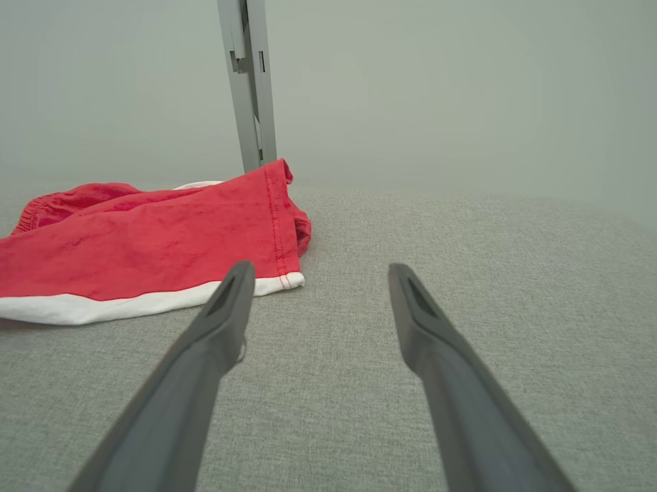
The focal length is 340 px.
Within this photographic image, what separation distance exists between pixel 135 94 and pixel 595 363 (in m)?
0.812

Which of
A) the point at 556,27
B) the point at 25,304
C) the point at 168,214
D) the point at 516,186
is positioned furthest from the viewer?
the point at 516,186

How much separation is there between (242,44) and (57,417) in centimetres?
63.7

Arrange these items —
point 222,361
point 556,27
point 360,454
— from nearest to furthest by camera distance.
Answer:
point 222,361
point 360,454
point 556,27

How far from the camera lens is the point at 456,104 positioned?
0.639m

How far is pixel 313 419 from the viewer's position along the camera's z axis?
18.2 centimetres

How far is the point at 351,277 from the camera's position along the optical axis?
0.272m

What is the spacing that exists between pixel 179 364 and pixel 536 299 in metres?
0.268

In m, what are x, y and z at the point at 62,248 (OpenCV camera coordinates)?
(-0.213, 0.002, 0.256)

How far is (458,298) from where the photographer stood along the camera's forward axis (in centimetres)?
25.7

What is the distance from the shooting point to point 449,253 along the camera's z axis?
304 mm

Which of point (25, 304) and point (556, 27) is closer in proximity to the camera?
point (25, 304)

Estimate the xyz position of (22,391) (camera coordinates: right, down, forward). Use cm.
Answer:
(-18.6, 8.9, 18.9)

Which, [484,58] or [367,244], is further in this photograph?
[484,58]

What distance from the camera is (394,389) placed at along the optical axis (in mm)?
197

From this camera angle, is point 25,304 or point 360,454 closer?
point 360,454

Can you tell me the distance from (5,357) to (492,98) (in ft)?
2.462

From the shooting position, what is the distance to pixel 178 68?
0.629 metres

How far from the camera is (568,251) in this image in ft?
1.043

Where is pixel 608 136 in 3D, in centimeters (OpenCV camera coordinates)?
(53.1, -20.9, 65.3)

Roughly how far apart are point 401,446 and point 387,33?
625 mm

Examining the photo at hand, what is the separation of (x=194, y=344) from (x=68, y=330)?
0.218m

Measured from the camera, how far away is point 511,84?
614mm
